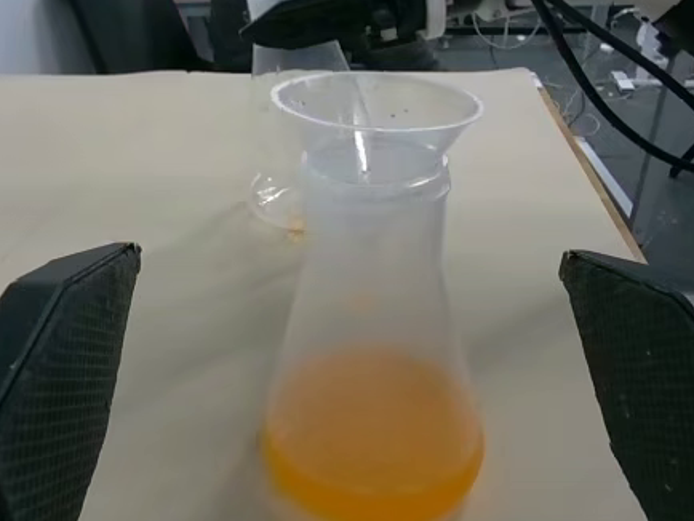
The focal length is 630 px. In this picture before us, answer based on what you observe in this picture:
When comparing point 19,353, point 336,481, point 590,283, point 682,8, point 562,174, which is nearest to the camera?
point 19,353

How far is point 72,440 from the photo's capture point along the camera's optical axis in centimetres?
7.3

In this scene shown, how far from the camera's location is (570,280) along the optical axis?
0.104 meters

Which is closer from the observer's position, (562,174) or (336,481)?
(336,481)

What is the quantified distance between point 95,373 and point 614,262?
0.243ft

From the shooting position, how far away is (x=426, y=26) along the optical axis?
31.6 centimetres

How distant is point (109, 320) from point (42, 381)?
0.075ft

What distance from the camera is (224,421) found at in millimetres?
254

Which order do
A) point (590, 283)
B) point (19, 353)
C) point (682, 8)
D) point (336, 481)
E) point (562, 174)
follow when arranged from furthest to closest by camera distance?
point (562, 174)
point (682, 8)
point (336, 481)
point (590, 283)
point (19, 353)

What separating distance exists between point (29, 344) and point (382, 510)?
6.99 inches

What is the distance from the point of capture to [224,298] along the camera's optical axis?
0.331m

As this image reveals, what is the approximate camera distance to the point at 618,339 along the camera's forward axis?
0.287 ft

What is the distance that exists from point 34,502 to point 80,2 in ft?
3.440

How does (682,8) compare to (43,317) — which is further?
(682,8)

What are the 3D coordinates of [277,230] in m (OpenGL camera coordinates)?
(-0.044, 0.018, -0.391)

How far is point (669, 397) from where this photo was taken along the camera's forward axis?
0.246ft

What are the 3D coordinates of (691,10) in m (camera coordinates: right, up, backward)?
(0.169, 0.124, -0.313)

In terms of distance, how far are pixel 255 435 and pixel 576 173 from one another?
0.325 meters

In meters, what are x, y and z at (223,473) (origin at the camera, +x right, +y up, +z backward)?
(-0.046, -0.079, -0.235)

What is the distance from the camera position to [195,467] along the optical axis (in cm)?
23.7

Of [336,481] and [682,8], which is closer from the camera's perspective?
[336,481]

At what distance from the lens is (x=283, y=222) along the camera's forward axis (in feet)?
1.300
